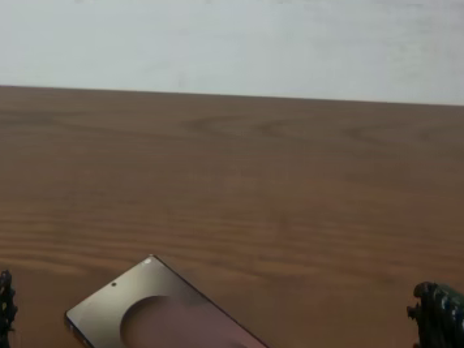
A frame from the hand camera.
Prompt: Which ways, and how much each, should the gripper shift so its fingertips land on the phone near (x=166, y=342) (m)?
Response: 0.035 left, 0.148 down and 0.114 forward

